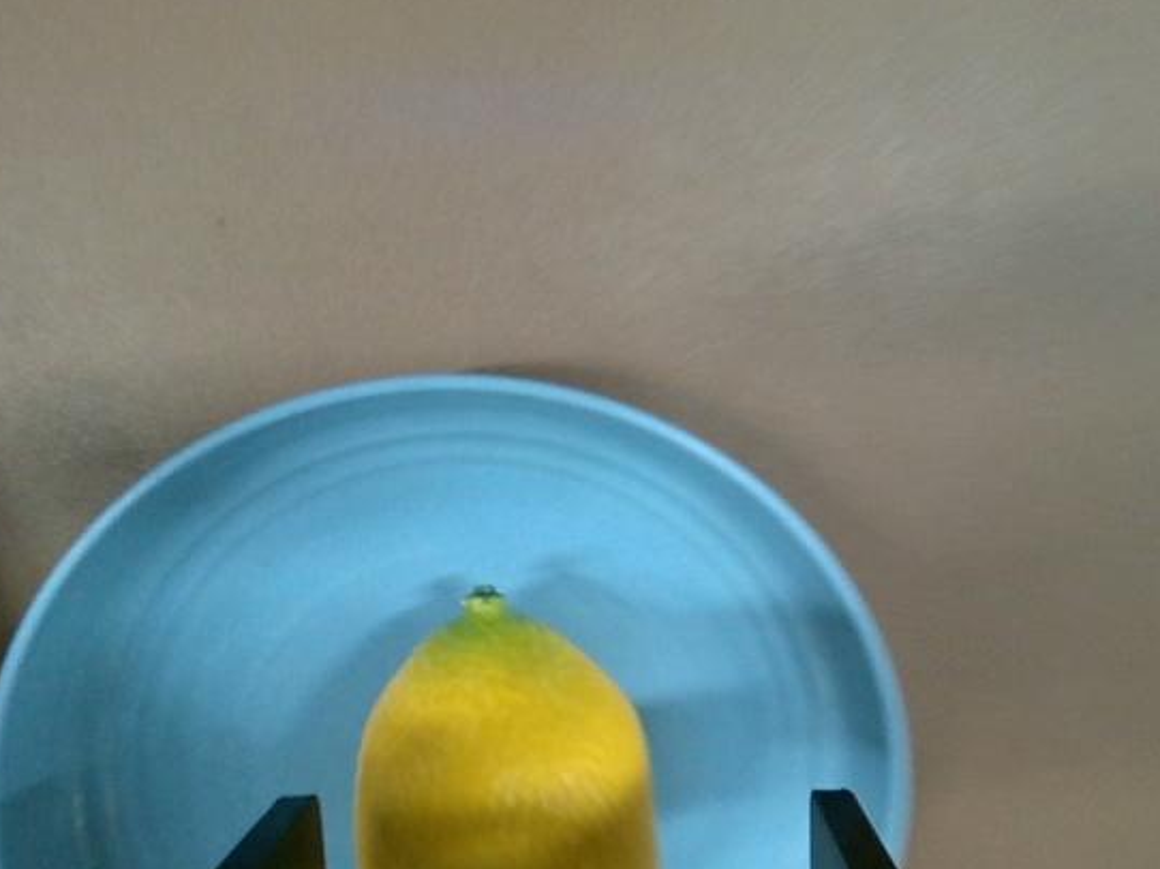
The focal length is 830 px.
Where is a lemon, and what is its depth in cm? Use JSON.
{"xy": [506, 814], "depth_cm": 14.7}
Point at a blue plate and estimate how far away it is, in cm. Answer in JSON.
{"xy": [202, 660], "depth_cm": 18.8}
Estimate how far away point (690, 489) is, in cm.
18.4
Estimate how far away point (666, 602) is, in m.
0.195
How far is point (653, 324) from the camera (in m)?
0.190
